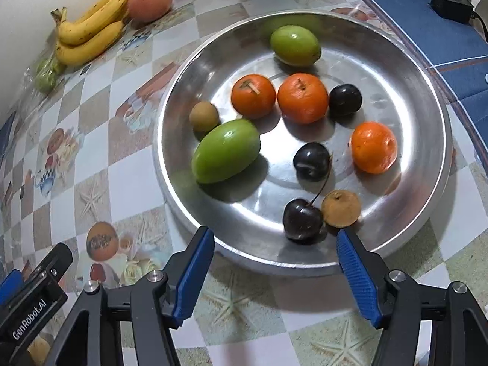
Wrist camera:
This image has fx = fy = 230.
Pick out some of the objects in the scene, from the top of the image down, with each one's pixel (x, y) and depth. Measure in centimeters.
1. green mango: [295, 46]; 17.6 cm
2. green mango: [230, 147]; 15.2 cm
3. round metal tray: [243, 212]; 16.8 cm

